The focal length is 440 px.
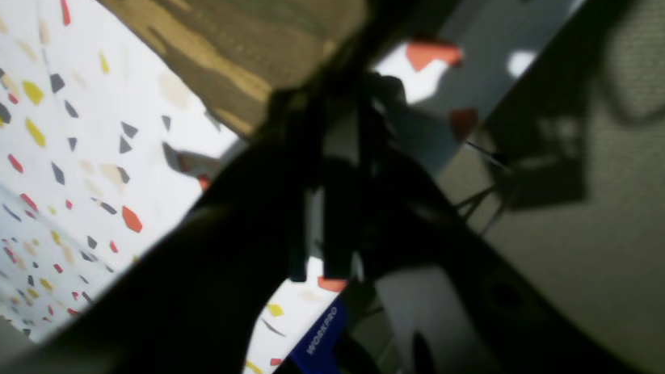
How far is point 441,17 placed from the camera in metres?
0.10

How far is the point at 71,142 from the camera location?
21.4cm

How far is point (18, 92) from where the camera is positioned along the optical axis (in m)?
0.21

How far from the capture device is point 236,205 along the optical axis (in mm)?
78

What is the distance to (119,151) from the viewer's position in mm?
200

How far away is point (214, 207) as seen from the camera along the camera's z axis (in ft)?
0.26

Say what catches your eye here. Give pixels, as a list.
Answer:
- blue clamp [325, 361]

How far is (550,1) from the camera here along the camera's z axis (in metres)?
0.09
